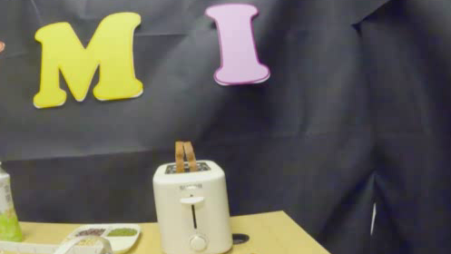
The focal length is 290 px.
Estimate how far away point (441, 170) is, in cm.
55.4
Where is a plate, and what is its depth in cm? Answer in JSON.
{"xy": [105, 230], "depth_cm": 58.2}
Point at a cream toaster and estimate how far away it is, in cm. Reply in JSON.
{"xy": [191, 196], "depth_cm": 44.1}
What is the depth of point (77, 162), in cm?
74.8
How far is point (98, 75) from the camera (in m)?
0.772
